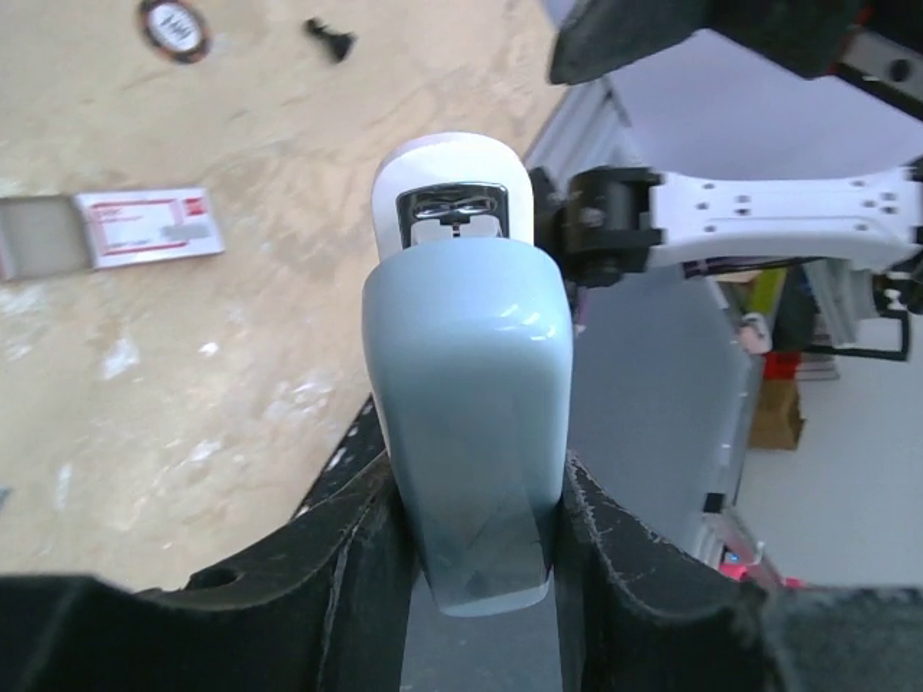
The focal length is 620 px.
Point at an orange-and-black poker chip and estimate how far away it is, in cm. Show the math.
Location: (175, 35)
Edges: (142, 31), (208, 31)
Apparent span = 208 - 142 = 66 px
Actual span ≈ 3.7 cm
Distance from the camera = focal length * actual span / apparent span = 620 * 3.7 / 66 = 34.8 cm
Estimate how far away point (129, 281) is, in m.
0.34
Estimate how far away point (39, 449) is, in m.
0.30
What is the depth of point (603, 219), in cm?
47.6
